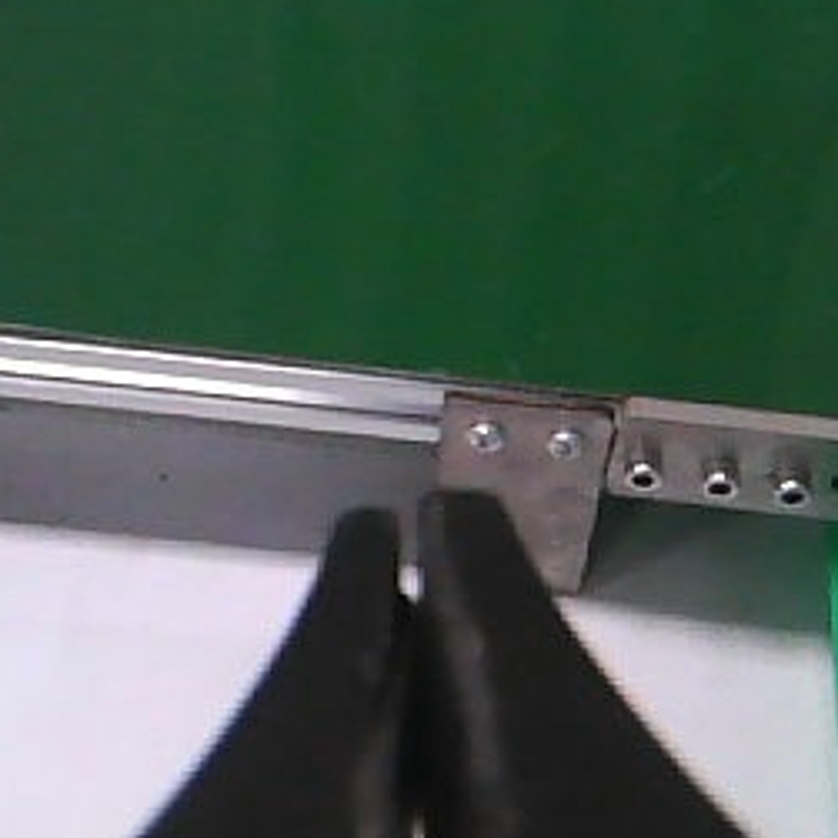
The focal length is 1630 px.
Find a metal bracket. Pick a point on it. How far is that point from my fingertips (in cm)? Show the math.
Where the fingertips would meet: pixel (440, 629), depth ≈ 11.7 cm
Metal bracket: pixel (532, 452), depth ≈ 31.8 cm
Forward = object depth - fingertip depth = 31.8 - 11.7 = 20.1 cm
Right of the fingertips ≈ 1.9 cm
Down from the fingertips ≈ 2.0 cm
Straight-line distance = sqrt(forward^2 + right^2 + down^2) = sqrt(20.1^2 + 1.9^2 + 2.0^2) = 20.3 cm
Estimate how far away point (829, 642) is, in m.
0.351
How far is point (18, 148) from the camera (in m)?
0.341
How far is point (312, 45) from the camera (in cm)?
36.2
